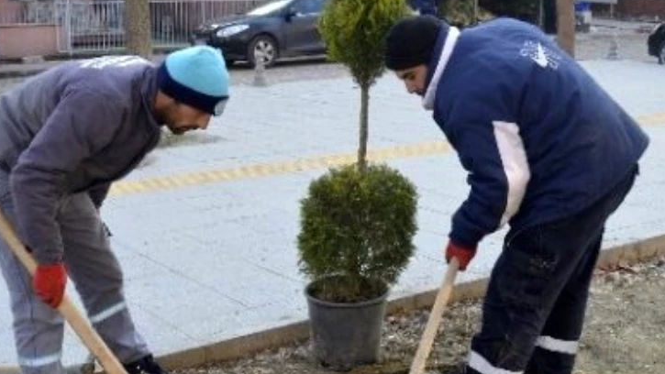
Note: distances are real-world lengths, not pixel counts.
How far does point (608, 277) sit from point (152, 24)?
1887cm

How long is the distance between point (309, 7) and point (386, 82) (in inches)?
151

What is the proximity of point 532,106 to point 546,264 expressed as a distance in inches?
23.6

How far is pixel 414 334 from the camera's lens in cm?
511

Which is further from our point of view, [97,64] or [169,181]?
[169,181]

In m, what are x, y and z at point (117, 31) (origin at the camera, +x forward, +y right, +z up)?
(21.54, -4.42, 3.20)

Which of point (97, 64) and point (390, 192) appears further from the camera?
point (390, 192)

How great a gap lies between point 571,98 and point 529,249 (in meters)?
0.58

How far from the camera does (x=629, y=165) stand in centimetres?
392

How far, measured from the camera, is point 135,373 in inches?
168

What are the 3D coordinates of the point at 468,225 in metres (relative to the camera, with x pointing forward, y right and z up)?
(3.83, 0.50, -0.14)

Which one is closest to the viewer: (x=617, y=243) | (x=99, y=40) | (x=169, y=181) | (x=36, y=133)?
(x=36, y=133)

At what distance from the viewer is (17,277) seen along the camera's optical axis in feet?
12.2

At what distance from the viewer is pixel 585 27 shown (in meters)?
29.2

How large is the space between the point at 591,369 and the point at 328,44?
1.87 metres

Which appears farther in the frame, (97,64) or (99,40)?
(99,40)

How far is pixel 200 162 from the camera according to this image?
31.1ft

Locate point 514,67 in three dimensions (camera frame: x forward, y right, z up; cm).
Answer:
(375, 65, 43)

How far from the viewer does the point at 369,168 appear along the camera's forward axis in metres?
4.54

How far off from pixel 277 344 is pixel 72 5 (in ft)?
57.2

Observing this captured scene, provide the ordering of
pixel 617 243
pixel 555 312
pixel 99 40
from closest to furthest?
pixel 555 312 → pixel 617 243 → pixel 99 40

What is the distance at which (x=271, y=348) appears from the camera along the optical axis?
16.1 feet

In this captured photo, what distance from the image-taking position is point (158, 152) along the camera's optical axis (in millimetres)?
9884
